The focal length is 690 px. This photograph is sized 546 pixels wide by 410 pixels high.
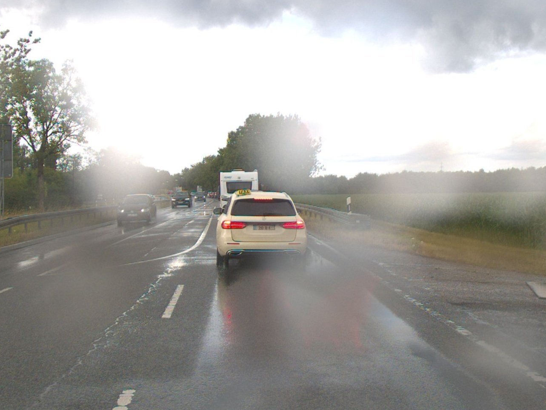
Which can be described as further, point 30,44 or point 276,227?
point 30,44

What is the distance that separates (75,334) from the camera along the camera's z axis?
740 cm

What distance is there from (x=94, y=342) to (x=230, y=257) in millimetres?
6758

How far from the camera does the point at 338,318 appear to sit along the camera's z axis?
8.30 meters

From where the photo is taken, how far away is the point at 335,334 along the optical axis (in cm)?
729

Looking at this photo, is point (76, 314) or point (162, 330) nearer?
point (162, 330)

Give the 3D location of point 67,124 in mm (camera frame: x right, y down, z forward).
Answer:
(-15086, -5594, 50045)

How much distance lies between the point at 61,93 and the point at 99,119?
4.35 metres

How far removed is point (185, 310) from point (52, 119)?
41393mm

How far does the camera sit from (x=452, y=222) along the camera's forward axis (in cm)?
3494

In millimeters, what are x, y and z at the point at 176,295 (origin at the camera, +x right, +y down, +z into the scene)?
(-1413, 1265, 10073)

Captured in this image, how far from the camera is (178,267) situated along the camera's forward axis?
13.9 meters

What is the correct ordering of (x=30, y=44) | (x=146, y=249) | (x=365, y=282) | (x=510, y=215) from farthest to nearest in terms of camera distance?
(x=30, y=44) → (x=510, y=215) → (x=146, y=249) → (x=365, y=282)

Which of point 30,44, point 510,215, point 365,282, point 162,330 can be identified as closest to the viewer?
point 162,330

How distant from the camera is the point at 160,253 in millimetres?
17059

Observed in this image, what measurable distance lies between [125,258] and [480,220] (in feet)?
64.0

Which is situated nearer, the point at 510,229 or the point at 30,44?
the point at 510,229

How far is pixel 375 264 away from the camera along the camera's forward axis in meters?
14.3

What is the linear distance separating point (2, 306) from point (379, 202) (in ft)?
141

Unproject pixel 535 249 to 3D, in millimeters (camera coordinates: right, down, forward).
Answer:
(8461, 1351, 22236)

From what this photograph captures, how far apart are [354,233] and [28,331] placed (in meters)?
14.6

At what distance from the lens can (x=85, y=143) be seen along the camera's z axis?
47339 millimetres

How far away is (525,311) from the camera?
9.05 m
